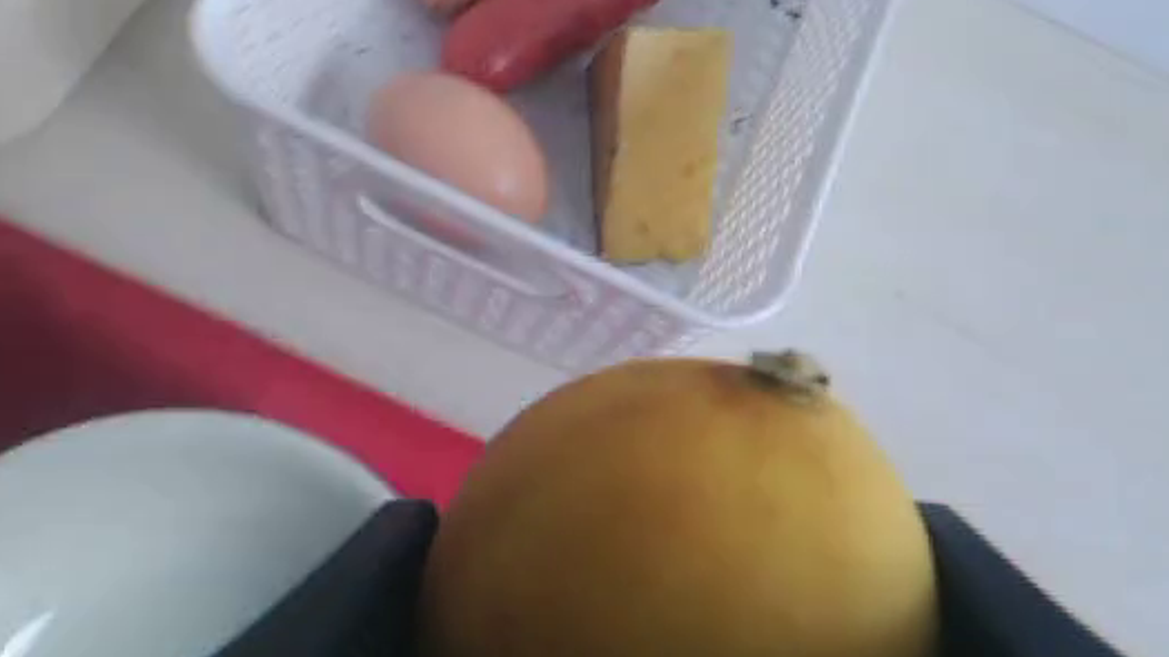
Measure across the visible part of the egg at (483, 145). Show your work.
True size: about 5.1 cm
Opposite edges: (377, 93), (546, 176)
Size in the image = sqrt((546 - 377)^2 + (176 - 93)^2) = 188 px
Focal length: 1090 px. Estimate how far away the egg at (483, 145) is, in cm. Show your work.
Distance = focal length * true size / size in the image = 1090 * 5.1 / 188 = 29.6 cm
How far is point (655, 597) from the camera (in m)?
0.088
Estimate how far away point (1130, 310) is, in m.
0.387
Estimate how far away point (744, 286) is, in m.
0.267
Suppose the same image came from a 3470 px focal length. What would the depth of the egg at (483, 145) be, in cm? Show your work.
Distance = focal length * true size / size in the image = 3470 * 5.1 / 188 = 94.1 cm
